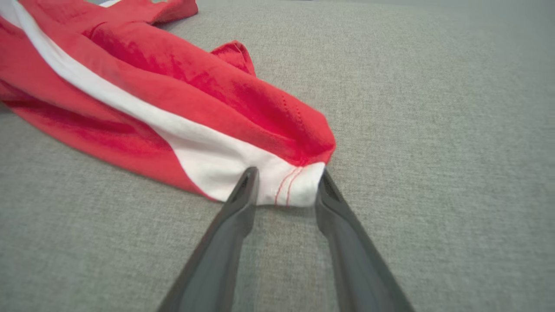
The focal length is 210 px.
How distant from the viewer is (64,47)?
137 mm

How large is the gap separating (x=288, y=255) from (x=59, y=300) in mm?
106

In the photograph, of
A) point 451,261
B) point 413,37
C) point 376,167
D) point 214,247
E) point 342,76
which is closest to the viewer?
point 214,247

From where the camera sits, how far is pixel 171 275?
9.3 centimetres

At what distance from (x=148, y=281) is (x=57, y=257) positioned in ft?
0.170

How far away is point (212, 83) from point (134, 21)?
0.367 ft

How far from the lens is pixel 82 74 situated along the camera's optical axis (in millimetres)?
127

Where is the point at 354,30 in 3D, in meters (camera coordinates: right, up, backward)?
(0.080, 0.130, -0.217)

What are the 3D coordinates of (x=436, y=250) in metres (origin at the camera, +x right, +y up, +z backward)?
(0.072, -0.043, -0.095)

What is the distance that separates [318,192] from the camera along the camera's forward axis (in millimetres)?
89

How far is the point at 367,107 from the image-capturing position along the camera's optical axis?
5.69 inches

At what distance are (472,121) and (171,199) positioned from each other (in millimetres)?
192

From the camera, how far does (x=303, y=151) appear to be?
0.116 metres

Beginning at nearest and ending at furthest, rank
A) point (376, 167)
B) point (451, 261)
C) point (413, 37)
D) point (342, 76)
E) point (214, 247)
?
point (214, 247) → point (451, 261) → point (376, 167) → point (342, 76) → point (413, 37)

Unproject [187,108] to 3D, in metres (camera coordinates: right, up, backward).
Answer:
(-0.046, 0.025, -0.110)

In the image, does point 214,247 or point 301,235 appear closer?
point 214,247

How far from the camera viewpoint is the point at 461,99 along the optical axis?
0.150m

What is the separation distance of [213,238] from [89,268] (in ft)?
0.251

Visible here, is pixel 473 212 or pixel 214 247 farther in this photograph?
pixel 473 212

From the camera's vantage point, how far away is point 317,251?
9.6cm

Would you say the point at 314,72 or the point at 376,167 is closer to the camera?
the point at 376,167

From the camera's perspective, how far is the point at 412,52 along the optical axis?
18.9 centimetres

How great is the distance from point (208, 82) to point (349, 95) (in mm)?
96
